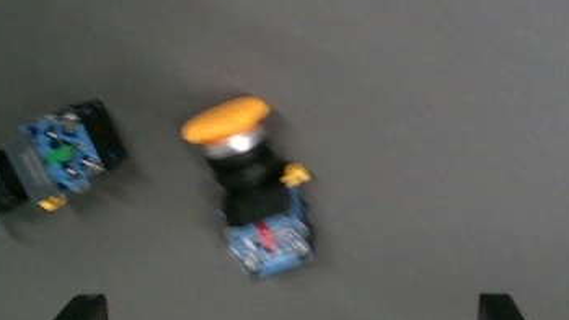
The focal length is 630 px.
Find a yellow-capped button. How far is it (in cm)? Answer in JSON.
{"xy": [243, 115], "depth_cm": 28.1}
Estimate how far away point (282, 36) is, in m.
0.30
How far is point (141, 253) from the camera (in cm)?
31.8
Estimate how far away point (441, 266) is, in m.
0.31
